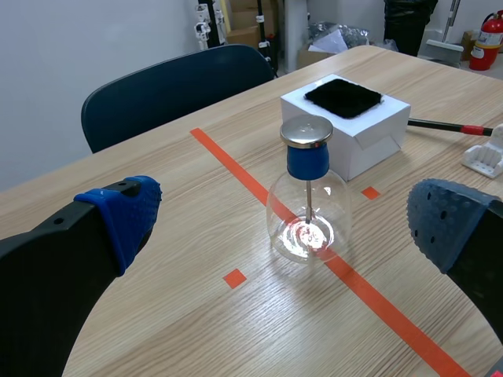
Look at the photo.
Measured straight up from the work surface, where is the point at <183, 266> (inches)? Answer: Approximately 0 inches.
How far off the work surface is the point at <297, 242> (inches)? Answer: Approximately 2 inches.
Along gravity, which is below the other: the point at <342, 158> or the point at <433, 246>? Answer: The point at <342, 158>.
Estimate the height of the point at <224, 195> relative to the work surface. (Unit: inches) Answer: Approximately 0 inches.
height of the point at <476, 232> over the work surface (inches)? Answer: Approximately 9 inches.
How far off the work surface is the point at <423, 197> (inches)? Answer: Approximately 9 inches.
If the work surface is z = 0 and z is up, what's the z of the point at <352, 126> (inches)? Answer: Approximately 3 inches.
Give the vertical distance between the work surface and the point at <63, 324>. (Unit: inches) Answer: Approximately 9 inches.
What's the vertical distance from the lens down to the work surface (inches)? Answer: Approximately 12 inches.
